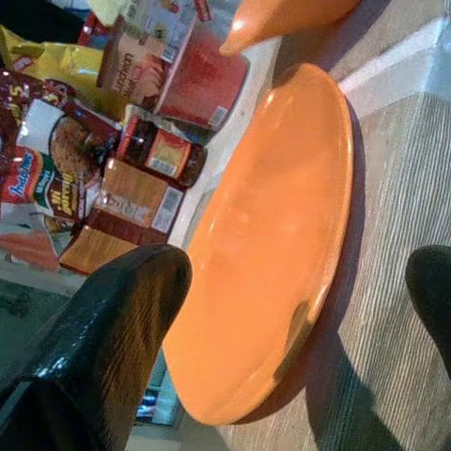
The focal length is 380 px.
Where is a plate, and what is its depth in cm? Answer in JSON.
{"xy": [264, 255], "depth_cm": 22.3}
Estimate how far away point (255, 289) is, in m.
0.22
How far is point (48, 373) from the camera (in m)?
0.06
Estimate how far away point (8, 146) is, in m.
0.46
